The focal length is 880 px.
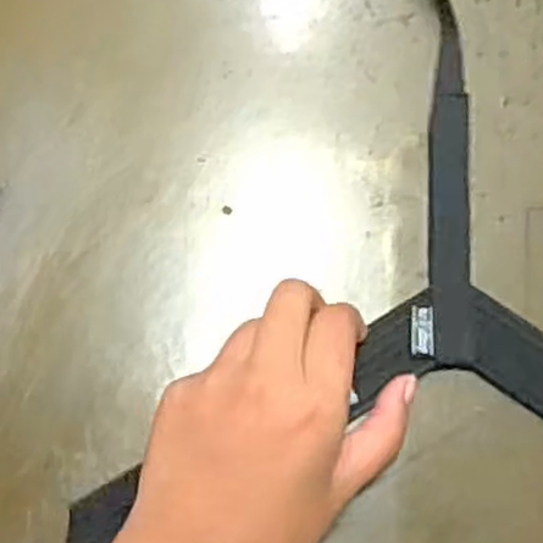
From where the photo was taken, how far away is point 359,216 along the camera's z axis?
38.9 cm

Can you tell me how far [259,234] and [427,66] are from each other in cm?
10.9

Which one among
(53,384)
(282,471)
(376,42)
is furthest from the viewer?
(376,42)

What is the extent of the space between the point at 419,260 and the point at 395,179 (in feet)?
0.125

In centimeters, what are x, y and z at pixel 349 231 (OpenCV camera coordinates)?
(3.4, -1.7, 38.8)

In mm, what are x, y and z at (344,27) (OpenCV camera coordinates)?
(33, -109, 411)

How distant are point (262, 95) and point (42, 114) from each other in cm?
9.7

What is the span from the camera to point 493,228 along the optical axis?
1.278 feet

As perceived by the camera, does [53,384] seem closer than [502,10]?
Yes

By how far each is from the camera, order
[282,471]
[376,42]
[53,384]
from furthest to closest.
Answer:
[376,42], [53,384], [282,471]

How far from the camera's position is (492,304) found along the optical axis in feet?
1.243

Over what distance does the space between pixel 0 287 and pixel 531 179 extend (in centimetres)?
23.6

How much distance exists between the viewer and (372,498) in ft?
1.162

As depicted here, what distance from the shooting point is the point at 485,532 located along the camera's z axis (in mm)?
354

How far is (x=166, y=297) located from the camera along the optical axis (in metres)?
0.378

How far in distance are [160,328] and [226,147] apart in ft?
0.281

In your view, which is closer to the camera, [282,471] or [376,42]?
[282,471]

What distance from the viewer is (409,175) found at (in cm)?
39.4

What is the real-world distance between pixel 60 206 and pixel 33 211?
0.038 ft

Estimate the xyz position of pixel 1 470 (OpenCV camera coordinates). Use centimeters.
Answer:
(-11.2, 8.2, 36.1)

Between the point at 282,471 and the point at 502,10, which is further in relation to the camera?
the point at 502,10

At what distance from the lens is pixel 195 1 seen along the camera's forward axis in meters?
0.411

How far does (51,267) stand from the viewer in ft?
1.252
